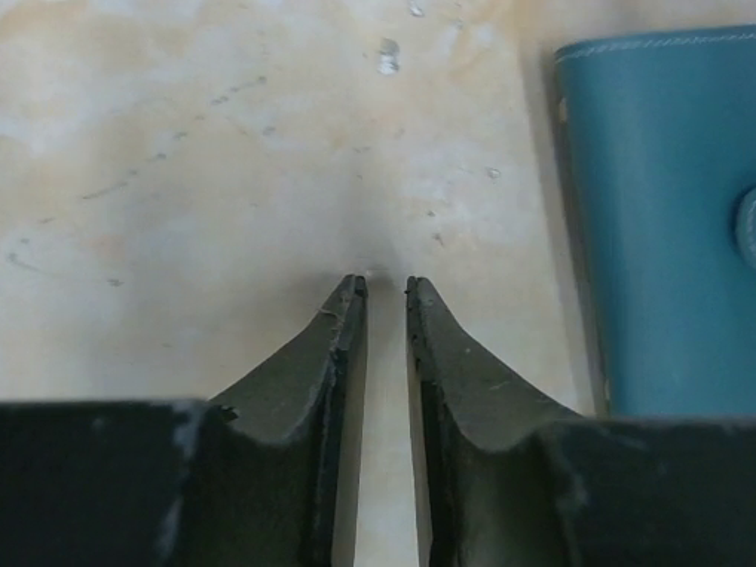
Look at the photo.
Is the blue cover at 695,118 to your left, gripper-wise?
no
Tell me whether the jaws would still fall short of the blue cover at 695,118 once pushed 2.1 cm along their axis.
yes
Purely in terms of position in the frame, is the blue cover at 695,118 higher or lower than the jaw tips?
higher
